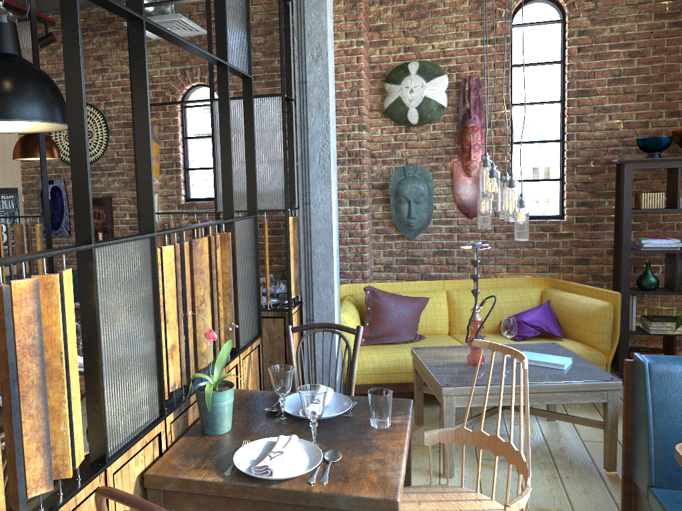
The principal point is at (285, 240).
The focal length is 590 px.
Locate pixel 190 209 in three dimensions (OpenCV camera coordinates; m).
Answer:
(-0.89, -0.29, 5.50)

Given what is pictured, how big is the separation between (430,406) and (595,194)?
2.13 m

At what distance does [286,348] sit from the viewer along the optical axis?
11.5 feet

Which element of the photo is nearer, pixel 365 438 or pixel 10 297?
pixel 10 297

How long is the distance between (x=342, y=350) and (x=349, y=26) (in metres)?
2.50

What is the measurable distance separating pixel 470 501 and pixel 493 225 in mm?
3142

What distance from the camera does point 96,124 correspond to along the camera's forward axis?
18.4 ft

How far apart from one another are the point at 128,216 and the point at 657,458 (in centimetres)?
464

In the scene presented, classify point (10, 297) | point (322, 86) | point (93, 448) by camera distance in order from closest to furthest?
point (10, 297), point (93, 448), point (322, 86)

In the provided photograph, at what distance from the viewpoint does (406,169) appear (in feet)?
15.9

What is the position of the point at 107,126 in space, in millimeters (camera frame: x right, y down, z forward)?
(-1693, -1082, 5583)

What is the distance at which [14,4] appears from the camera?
513cm

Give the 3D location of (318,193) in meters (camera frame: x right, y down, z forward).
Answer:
(0.20, -0.29, 3.62)

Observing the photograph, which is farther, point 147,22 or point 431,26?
point 431,26

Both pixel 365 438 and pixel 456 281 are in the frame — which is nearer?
pixel 365 438

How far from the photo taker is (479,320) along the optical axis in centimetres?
331

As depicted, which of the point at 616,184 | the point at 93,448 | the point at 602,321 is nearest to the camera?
the point at 93,448

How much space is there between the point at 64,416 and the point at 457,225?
13.2 ft

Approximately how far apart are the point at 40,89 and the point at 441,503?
7.36 ft

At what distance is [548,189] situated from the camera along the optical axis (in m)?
4.79

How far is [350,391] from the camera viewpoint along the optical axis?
2.64 m

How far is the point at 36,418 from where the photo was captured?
1336mm

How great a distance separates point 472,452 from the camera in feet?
11.0
